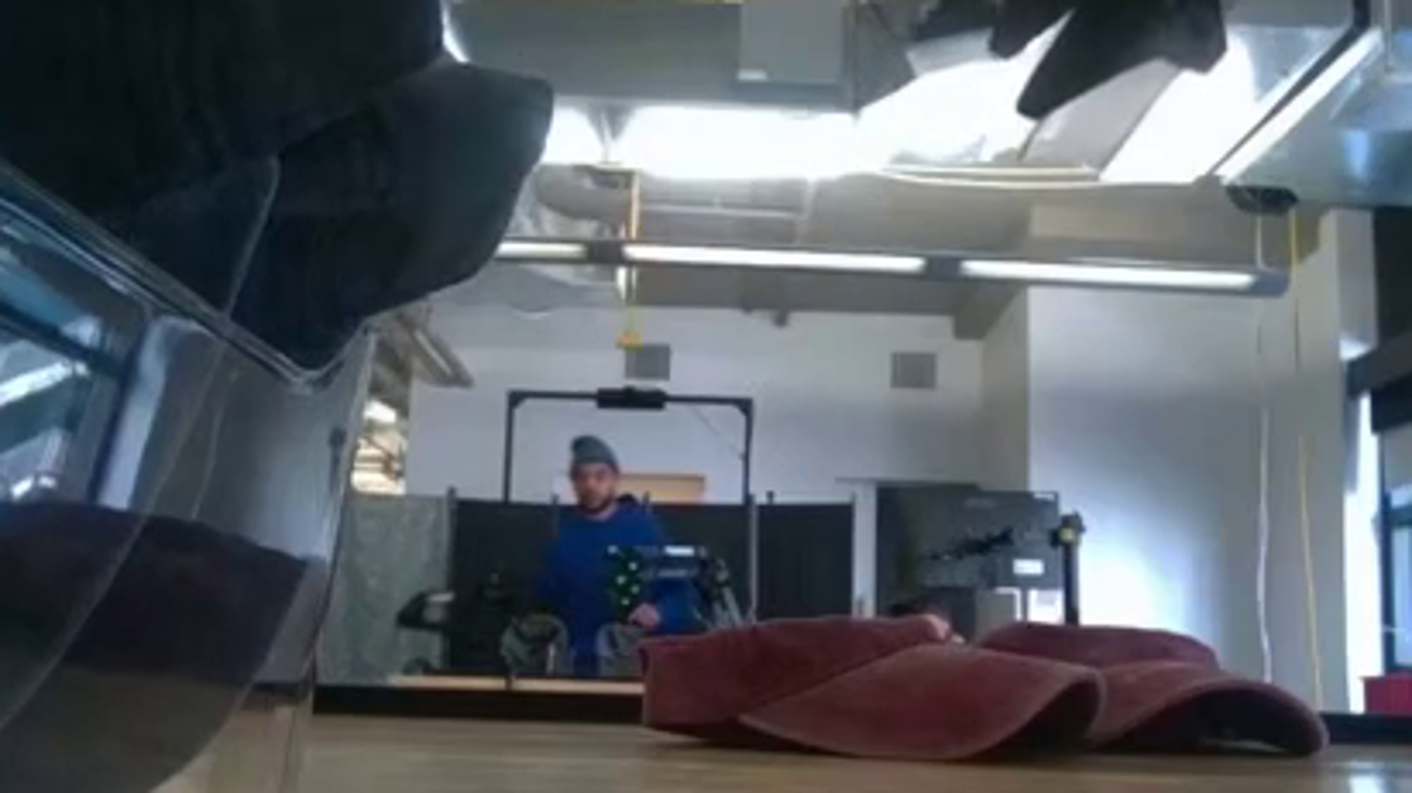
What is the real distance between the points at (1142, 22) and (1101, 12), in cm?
1.9
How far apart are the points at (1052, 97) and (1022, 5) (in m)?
0.052
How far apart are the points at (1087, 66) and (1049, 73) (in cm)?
1.6
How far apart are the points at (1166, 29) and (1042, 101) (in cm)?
5.8
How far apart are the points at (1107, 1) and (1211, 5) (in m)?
0.048
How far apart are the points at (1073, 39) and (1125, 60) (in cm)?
2.4
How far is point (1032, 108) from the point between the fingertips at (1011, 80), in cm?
2.1
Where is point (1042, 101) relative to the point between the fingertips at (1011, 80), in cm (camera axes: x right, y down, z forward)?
1.7, 0.3, 1.5
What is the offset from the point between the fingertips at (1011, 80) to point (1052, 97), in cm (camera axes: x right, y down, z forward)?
2.1, 0.2, 1.3
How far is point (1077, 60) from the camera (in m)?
0.484
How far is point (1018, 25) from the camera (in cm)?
44.3
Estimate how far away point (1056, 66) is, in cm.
48.7
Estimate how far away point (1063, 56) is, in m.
0.487
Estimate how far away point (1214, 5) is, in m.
0.492
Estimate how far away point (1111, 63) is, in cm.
48.0
